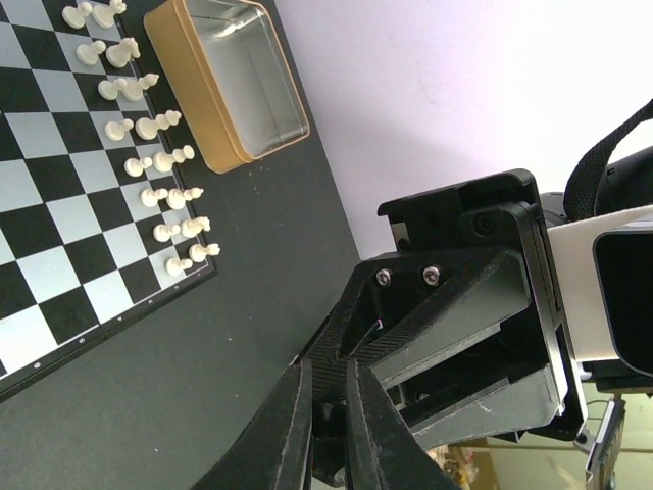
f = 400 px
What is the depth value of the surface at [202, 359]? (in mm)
It's about 398 millimeters away.
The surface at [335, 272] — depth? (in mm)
Depth: 693 millimeters.
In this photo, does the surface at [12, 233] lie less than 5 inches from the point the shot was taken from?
nope
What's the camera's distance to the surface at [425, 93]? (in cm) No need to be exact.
71 centimeters, roughly.
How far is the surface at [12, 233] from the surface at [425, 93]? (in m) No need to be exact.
It's about 0.65 meters.
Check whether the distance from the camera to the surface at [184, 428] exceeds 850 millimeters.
nope
